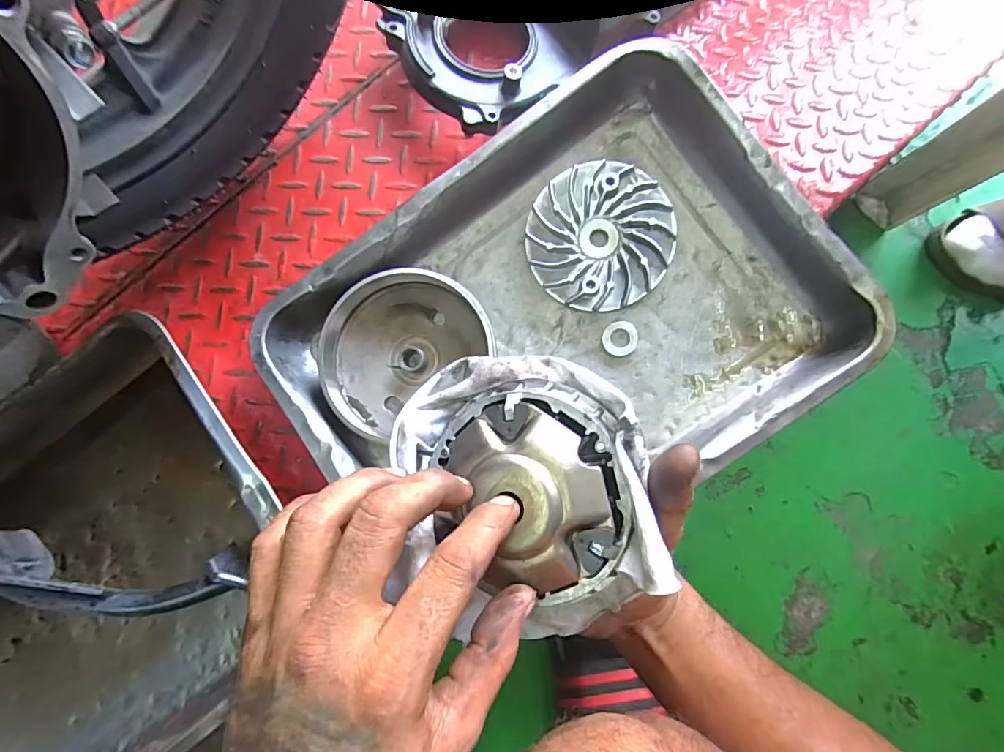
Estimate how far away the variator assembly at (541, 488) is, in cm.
23.0
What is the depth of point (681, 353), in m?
0.330
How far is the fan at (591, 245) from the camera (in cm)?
38.1
